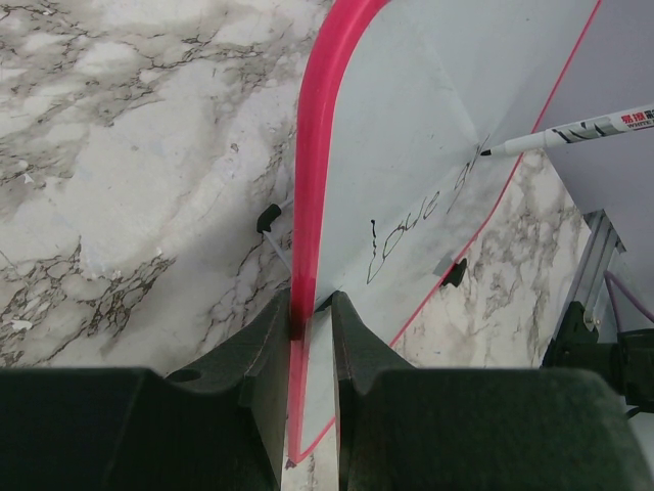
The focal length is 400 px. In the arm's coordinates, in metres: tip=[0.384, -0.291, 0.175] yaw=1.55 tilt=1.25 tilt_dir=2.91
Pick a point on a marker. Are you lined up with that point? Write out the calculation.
Marker: at (639, 118)
Going straight down, the gripper lands at: (196, 337)
Offset right in the picture ≈ 0.126 m
Offset up in the picture ≈ 0.086 m
Picture right, in the arm's axes = (cos(yaw), sin(yaw)) = (cos(1.55), sin(1.55)) = (0.021, 1.000)
Picture up, in the arm's axes = (-sin(yaw), cos(yaw)) = (-1.000, 0.021)
Move = offset right × picture right + offset up × picture up = 0.126 × (0.021, 1.000) + 0.086 × (-1.000, 0.021) = (-0.083, 0.128) m
Target = tip + move = (0.384, -0.291) + (-0.083, 0.128) = (0.301, -0.163) m
Length of the move = √((-0.083)² + 0.128²) = 0.153 m
Lined up (within 0.02 m)? 0.153 ≥ 0.02, so no
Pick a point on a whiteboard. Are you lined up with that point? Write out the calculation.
Whiteboard: at (414, 84)
Going straight down, the gripper lands at: (196, 337)
Offset right in the picture ≈ -0.006 m (measured parallel to the ground, though from here the point appears right of the landing spot)
Offset up in the picture ≈ 0.050 m
Picture right, in the arm's axes = (cos(yaw), sin(yaw)) = (cos(1.55), sin(1.55)) = (0.021, 1.000)
Picture up, in the arm's axes = (-sin(yaw), cos(yaw)) = (-1.000, 0.021)
Move = offset right × picture right + offset up × picture up = -0.006 × (0.021, 1.000) + 0.050 × (-1.000, 0.021) = (-0.050, -0.005) m
Target = tip + move = (0.384, -0.291) + (-0.050, -0.005) = (0.334, -0.296) m
Length of the move = √((-0.050)² + (-0.005)²) = 0.050 m
Lined up (within 0.02 m)? 0.050 ≥ 0.02, so no
